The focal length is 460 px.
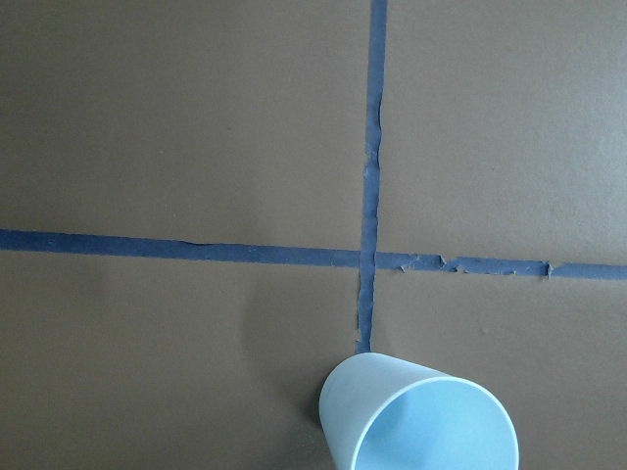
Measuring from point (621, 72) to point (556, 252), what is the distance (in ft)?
0.437

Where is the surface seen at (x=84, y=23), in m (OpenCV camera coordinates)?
(-0.115, -0.107, 0.228)

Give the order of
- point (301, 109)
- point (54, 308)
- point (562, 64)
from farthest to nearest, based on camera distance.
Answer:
point (562, 64)
point (301, 109)
point (54, 308)

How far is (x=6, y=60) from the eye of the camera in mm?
219

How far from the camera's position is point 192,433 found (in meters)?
0.242

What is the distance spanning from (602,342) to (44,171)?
35.3 cm

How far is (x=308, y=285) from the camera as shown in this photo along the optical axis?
25.7 centimetres

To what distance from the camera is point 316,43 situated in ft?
0.844

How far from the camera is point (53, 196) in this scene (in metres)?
0.225

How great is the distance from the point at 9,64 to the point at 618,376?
410 millimetres

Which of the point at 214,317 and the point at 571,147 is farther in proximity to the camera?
the point at 571,147

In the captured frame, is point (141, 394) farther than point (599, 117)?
No

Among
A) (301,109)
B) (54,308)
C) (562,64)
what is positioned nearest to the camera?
(54,308)

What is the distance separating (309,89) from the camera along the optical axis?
0.841 ft

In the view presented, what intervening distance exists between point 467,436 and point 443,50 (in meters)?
0.218

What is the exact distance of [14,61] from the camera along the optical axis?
220 mm

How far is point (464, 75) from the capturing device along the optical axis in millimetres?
280

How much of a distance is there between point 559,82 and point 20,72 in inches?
12.38

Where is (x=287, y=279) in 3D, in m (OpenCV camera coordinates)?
(-0.015, 0.023, 0.254)

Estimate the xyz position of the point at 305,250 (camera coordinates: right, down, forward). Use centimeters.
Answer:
(-0.5, 0.7, 25.6)

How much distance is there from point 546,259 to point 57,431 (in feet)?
0.979

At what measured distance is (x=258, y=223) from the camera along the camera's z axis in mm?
250

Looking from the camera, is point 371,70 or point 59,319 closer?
point 59,319
